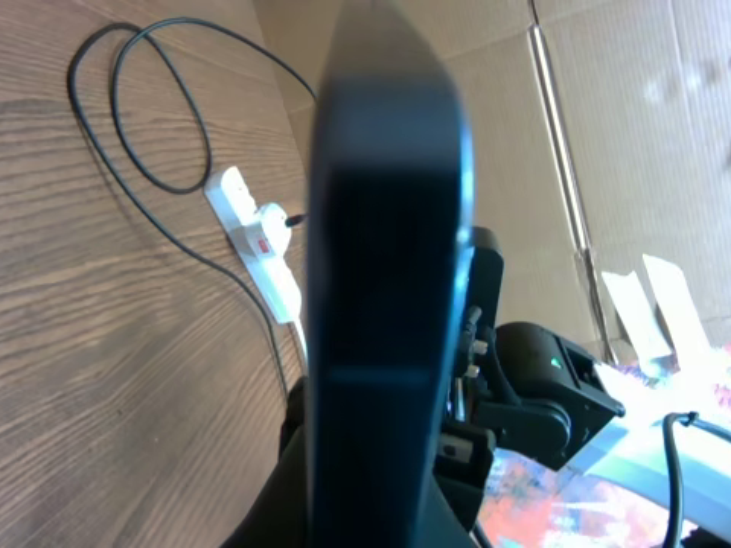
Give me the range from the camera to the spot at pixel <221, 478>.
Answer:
43.4 centimetres from the camera.
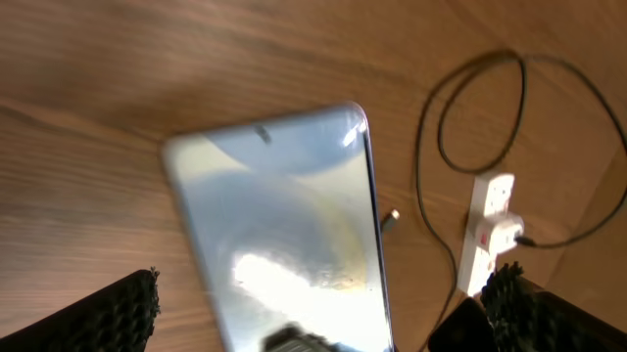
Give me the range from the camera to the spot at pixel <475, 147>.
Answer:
43.5 centimetres from the camera.
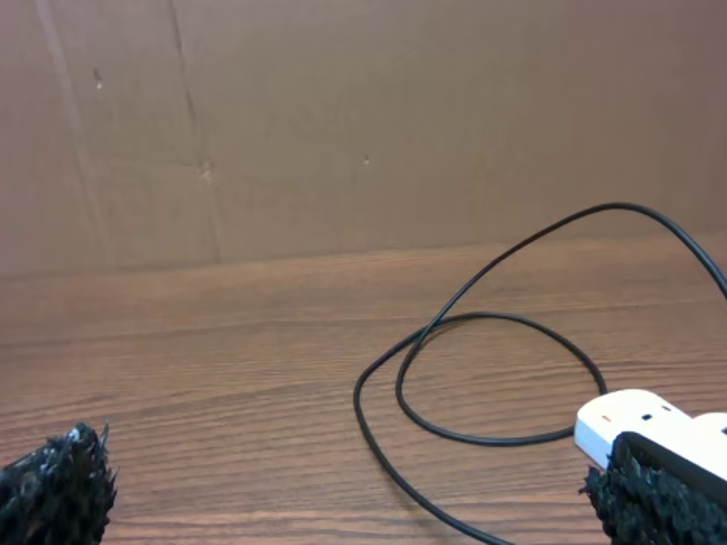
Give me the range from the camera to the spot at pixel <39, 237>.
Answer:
63.7 centimetres from the camera.
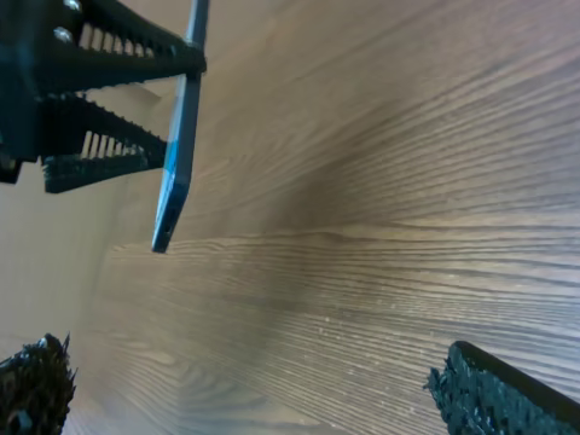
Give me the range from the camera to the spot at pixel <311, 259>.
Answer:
38.0 centimetres from the camera.
